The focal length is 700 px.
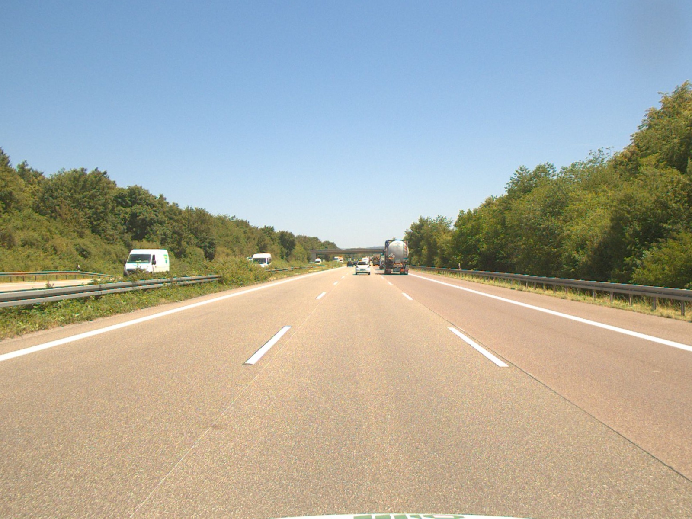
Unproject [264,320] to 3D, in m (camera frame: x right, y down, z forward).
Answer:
(-2.06, 1.47, 17.88)

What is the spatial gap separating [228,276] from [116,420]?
33141 mm

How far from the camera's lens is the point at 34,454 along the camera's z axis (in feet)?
18.5

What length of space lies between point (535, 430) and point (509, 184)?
246ft

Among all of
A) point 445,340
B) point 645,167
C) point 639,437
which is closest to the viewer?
point 639,437

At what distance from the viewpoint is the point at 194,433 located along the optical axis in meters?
6.20

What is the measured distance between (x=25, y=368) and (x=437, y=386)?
5.83 m

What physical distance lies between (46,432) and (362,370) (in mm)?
4551

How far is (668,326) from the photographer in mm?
16714

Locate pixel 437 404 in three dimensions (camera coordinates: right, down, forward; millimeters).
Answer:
(988, 1483, 7466)

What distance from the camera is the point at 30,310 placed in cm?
1727

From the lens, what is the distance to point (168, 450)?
565cm

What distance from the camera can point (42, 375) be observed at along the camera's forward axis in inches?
373

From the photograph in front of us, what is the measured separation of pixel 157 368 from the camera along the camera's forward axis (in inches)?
397

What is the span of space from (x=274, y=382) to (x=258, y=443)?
289 centimetres

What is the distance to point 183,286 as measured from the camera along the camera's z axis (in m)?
32.1

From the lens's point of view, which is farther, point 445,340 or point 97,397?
point 445,340

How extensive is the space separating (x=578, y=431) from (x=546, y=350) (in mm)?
5864

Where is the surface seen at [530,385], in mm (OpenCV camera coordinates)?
(2295, 1496, 8635)

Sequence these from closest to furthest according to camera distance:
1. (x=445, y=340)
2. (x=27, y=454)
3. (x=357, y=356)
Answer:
1. (x=27, y=454)
2. (x=357, y=356)
3. (x=445, y=340)

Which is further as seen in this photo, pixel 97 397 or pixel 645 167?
pixel 645 167

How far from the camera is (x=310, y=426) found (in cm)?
653

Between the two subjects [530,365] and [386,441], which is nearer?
[386,441]
